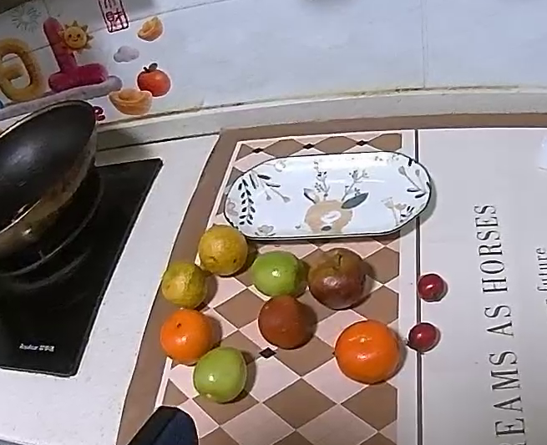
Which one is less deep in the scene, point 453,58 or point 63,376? point 63,376
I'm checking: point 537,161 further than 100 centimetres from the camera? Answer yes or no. no
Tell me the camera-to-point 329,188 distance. 71.0 centimetres
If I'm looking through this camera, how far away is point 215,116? 86.5 centimetres
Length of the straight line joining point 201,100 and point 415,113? 35.7 centimetres
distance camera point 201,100 86.2 centimetres
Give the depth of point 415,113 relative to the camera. 78.8 centimetres
